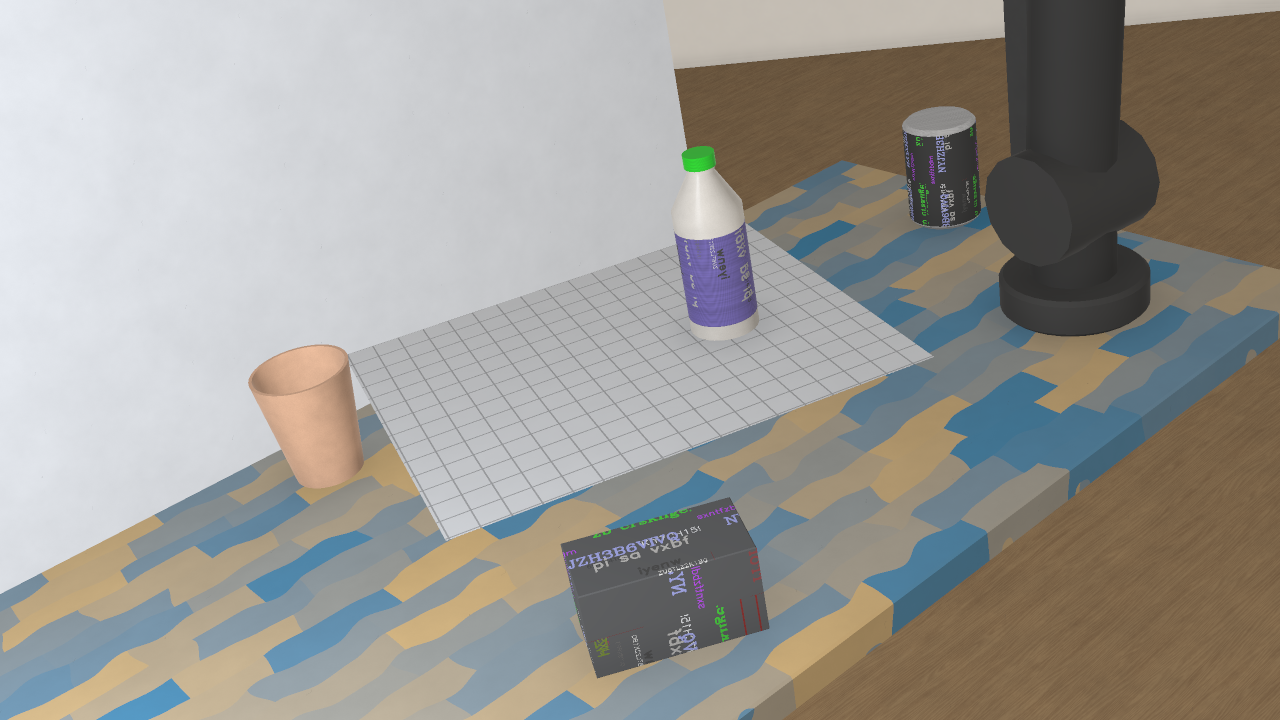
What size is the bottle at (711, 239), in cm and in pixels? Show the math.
Real span: about 18.6 cm
Endpoints: (696, 147), (728, 339)
Apparent span = sqrt((728 - 696)^2 + (339 - 147)^2) = 195 px
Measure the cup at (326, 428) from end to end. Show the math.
Real span: about 12.7 cm
Endpoints: (288, 350), (351, 477)
Apparent span = sqrt((351 - 288)^2 + (477 - 350)^2) = 142 px
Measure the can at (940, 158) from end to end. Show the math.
Real span: about 12.4 cm
Endpoints: (937, 107), (946, 228)
Apparent span = sqrt((946 - 937)^2 + (228 - 107)^2) = 121 px
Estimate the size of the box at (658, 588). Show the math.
Real span: about 12.7 cm
Endpoints: (577, 611), (758, 561)
Apparent span = sqrt((758 - 577)^2 + (611 - 561)^2) = 188 px
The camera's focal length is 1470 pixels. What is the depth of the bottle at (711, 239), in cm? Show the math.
Depth = focal length * real span / apparent span = 1470 * 18.6 / 195 = 140.2 cm
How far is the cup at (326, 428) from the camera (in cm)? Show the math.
Depth = focal length * real span / apparent span = 1470 * 12.7 / 142 = 131.5 cm
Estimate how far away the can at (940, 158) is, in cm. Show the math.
Depth = focal length * real span / apparent span = 1470 * 12.4 / 121 = 150.6 cm
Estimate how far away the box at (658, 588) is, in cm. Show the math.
Depth = focal length * real span / apparent span = 1470 * 12.7 / 188 = 99.3 cm
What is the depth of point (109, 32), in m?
1.456
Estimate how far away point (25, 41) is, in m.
1.408
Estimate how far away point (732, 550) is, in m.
0.991
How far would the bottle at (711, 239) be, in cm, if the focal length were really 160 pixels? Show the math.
Depth = focal length * real span / apparent span = 160 * 18.6 / 195 = 15.3 cm
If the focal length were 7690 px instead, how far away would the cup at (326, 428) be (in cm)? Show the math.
Depth = focal length * real span / apparent span = 7690 * 12.7 / 142 = 687.8 cm
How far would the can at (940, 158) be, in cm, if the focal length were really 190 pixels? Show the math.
Depth = focal length * real span / apparent span = 190 * 12.4 / 121 = 19.5 cm
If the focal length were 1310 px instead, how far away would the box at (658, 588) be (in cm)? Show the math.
Depth = focal length * real span / apparent span = 1310 * 12.7 / 188 = 88.5 cm
